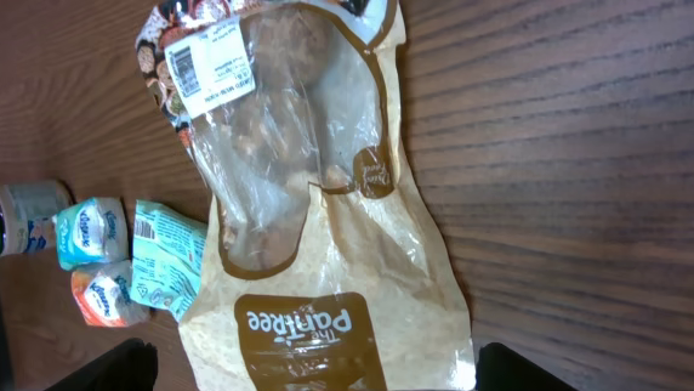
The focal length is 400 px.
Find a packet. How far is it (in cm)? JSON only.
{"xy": [170, 236], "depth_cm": 26.3}
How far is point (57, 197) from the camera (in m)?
0.369
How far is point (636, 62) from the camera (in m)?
0.136
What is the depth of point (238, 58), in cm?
18.9
